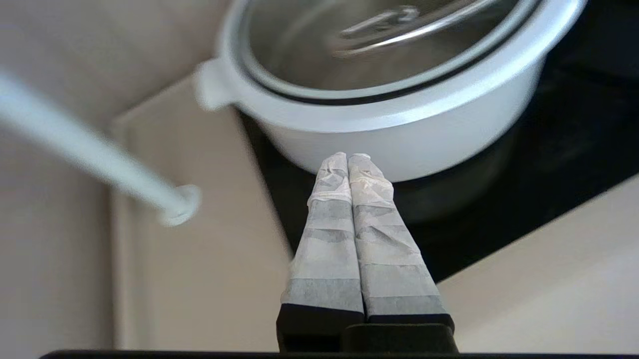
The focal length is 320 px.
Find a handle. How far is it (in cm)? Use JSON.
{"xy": [213, 93], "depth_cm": 34.7}
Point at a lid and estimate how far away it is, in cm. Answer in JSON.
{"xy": [296, 31], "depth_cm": 42.9}
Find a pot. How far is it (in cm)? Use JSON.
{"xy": [422, 117], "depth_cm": 22.9}
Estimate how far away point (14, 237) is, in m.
0.31
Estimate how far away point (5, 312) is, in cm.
27.5
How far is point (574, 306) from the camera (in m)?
0.25
